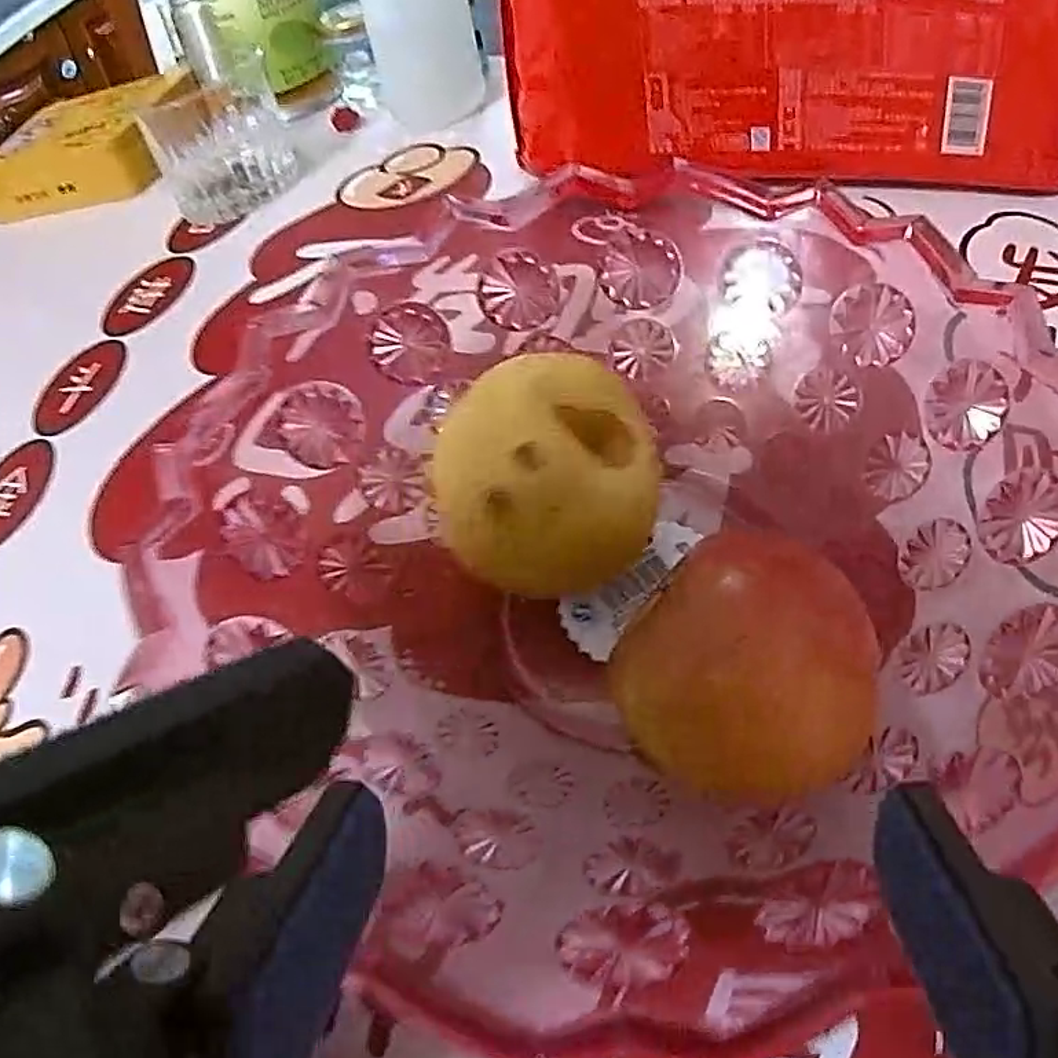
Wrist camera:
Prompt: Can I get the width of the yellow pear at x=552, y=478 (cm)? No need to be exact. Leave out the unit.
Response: 6

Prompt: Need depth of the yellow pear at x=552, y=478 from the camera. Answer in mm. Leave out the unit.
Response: 214

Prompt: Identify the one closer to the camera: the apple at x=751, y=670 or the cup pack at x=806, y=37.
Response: apple

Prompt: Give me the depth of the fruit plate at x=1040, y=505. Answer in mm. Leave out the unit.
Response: 213

